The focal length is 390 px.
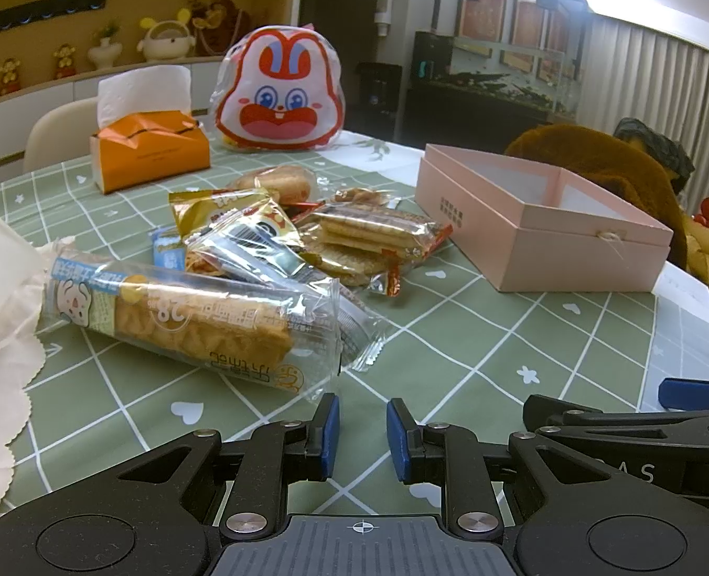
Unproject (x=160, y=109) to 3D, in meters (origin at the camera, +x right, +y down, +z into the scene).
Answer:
(-0.259, -0.244, 0.444)

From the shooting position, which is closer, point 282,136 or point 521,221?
point 521,221

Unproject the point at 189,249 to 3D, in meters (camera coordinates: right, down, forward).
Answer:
(-0.095, -0.023, 0.213)

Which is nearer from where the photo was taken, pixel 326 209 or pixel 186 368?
pixel 186 368

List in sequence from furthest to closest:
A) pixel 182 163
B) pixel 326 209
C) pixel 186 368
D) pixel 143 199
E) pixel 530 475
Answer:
pixel 182 163
pixel 143 199
pixel 326 209
pixel 186 368
pixel 530 475

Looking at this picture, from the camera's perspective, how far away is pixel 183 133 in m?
0.463

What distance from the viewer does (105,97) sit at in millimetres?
396

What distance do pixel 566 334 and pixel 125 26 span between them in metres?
1.651

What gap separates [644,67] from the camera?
298.9 centimetres

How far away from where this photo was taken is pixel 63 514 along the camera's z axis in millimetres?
49

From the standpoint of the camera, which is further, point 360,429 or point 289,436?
point 360,429

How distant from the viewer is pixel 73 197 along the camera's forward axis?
401 millimetres

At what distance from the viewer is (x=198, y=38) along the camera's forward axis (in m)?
1.285

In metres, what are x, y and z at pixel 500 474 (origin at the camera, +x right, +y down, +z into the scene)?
(0.037, 0.046, 0.086)

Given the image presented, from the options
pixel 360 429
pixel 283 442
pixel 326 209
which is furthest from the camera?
pixel 326 209

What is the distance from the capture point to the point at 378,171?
1.735ft

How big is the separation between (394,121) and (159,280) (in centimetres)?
249.3

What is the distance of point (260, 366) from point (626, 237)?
0.998 ft

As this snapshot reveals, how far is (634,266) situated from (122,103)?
0.608 meters

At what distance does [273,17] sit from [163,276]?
1.629 metres

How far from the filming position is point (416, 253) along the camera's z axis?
253 millimetres

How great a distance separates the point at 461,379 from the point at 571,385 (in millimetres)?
71

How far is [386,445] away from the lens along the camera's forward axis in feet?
0.514
